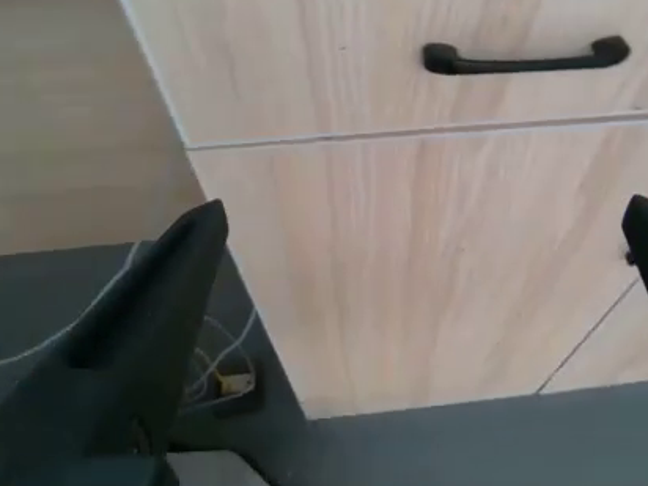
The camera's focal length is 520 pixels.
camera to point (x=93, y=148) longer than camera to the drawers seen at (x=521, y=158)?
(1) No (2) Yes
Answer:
2
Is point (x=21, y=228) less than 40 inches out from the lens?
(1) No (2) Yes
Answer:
1
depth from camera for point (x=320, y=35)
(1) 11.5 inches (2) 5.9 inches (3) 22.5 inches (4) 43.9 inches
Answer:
1
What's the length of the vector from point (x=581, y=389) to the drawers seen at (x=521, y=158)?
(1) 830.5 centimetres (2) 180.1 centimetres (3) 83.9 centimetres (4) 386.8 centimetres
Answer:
3
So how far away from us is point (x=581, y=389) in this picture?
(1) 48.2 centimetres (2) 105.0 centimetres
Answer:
2
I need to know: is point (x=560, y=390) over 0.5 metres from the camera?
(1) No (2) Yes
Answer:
2
